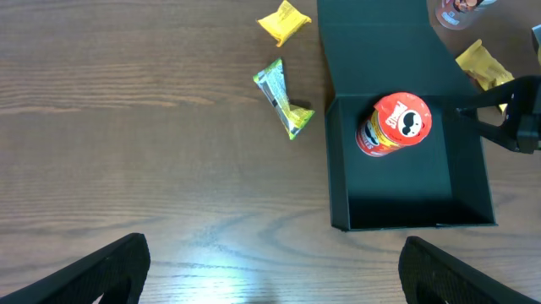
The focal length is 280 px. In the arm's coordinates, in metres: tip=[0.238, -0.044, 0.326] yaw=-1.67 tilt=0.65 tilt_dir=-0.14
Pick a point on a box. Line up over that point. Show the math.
Box: at (418, 188)
Going straight down, the gripper lands at: (265, 216)
Gap right in the image ≈ 0.242 m
Gap up in the image ≈ 0.044 m
Image right, in the arm's axes = (cos(yaw), sin(yaw)) = (cos(-1.67), sin(-1.67)) = (-0.099, -0.995)
Image up, in the arm's axes = (-sin(yaw), cos(yaw)) = (0.995, -0.099)
Move = gap right × image right + gap up × image up = 0.242 × (-0.099, -0.995) + 0.044 × (0.995, -0.099) = (0.020, -0.245) m
New position = tip + move = (0.238, -0.044) + (0.020, -0.245) = (0.258, -0.289) m
Distance to move = √(0.020² + (-0.245)²) = 0.246 m
Lined up before the move (within 0.02 m)? 0.246 ≥ 0.02, so no
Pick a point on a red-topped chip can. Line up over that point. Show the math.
Red-topped chip can: at (397, 127)
Going straight down, the gripper lands at: (265, 216)
Gap right in the image ≈ 0.167 m
Gap up in the image ≈ 0.115 m
Image right, in the arm's axes = (cos(yaw), sin(yaw)) = (cos(-1.67), sin(-1.67)) = (-0.099, -0.995)
Image up, in the arm's axes = (-sin(yaw), cos(yaw)) = (0.995, -0.099)
Move = gap right × image right + gap up × image up = 0.167 × (-0.099, -0.995) + 0.115 × (0.995, -0.099) = (0.098, -0.178) m
New position = tip + move = (0.238, -0.044) + (0.098, -0.178) = (0.336, -0.222) m
Distance to move = √(0.098² + (-0.178)²) = 0.203 m
Lined up before the move (within 0.02 m)? 0.203 ≥ 0.02, so no
